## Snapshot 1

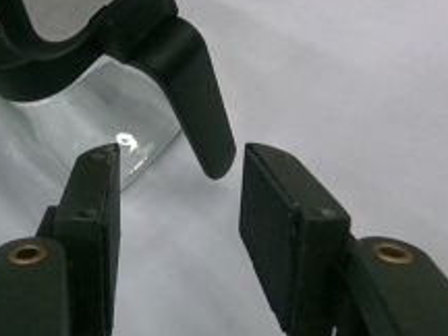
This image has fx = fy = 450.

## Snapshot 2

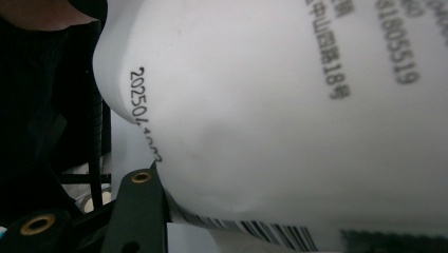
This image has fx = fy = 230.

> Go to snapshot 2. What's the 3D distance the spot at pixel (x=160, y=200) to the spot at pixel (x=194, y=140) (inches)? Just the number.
0.9
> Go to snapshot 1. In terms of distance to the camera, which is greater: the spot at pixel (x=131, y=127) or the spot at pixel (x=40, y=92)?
spot at pixel (x=131, y=127)
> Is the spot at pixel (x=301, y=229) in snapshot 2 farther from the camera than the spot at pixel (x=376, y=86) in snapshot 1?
no
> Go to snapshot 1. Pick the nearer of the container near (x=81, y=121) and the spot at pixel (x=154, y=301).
spot at pixel (x=154, y=301)
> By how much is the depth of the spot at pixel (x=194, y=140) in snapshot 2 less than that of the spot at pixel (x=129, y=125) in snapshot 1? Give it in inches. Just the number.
5.1
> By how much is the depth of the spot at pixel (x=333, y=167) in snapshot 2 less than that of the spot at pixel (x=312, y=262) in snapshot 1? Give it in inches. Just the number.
0.9
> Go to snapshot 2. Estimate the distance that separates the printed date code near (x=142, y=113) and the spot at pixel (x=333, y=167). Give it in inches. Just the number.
2.4
